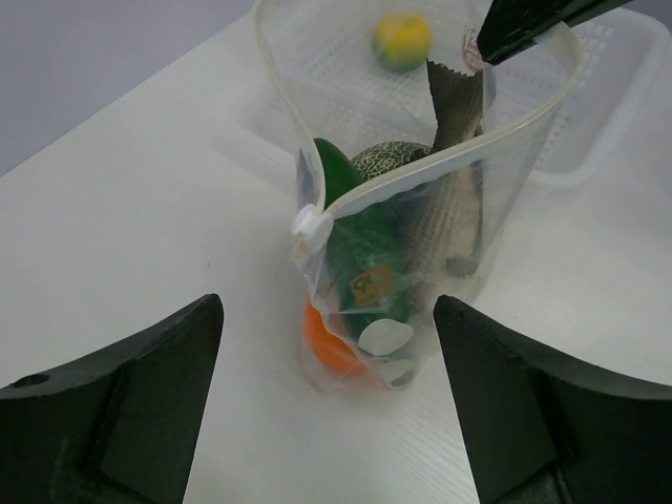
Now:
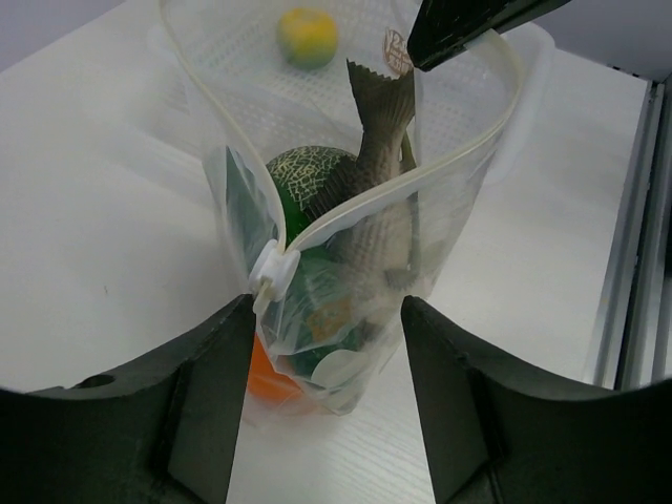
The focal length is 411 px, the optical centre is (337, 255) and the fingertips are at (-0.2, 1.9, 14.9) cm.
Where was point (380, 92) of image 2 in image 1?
[456, 89]
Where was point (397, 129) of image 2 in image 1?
[469, 125]
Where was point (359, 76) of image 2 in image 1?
[437, 74]
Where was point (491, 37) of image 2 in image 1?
[562, 30]
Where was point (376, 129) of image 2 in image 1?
[449, 124]
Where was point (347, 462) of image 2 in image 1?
[402, 441]
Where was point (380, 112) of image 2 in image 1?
[454, 108]
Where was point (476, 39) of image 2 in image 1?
[546, 32]
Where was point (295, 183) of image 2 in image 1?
[374, 174]
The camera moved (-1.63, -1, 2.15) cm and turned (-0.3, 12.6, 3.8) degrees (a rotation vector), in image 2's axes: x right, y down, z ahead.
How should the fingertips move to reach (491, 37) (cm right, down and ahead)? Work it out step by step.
Same point in image 1: (562, 30)
Lens distortion: small
With the camera's turn undone = (562, 30) rotated by (0.3, -12.6, -3.8) degrees = (442, 36)
Parallax in x = 442 - 491 = -49 px
Pixels from centre = 442 - 337 = 105 px
Depth = (focal length · move right - pixels from centre · move ahead) / parallax = (411 · (-1.63) - 105 · 2.15) / (-49) = (-669.93 - 225.75) / (-49) = -895.68 / (-49) = 18.3 cm
Right of the camera ≈ 7.0 cm
Down from the camera ≈ -9.9 cm
Offset = (right, down, depth) - fingertips = (7.0, -9.9, 18.3) - (-0.2, 1.9, 14.9) = (7.2, -11.8, 3.4) cm
If I closed now, would that point be between the fingertips? no
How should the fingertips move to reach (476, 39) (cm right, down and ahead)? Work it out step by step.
Same point in image 1: (546, 32)
Lens distortion: small
With the camera's turn undone = (546, 32) rotated by (0.3, -12.6, -3.8) degrees = (429, 37)
Parallax in x = 429 - 476 = -47 px
Pixels from centre = 429 - 337 = 92 px
Depth = (focal length · move right - pixels from centre · move ahead) / parallax = (411 · (-1.63) - 92 · 2.15) / (-47) = (-669.93 - 197.8) / (-47) = -867.73 / (-47) = 18.5 cm
Right of the camera ≈ 6.3 cm
Down from the camera ≈ -9.9 cm
Offset = (right, down, depth) - fingertips = (6.3, -9.9, 18.5) - (-0.2, 1.9, 14.9) = (6.5, -11.8, 3.6) cm
If I closed now, would that point be between the fingertips? no
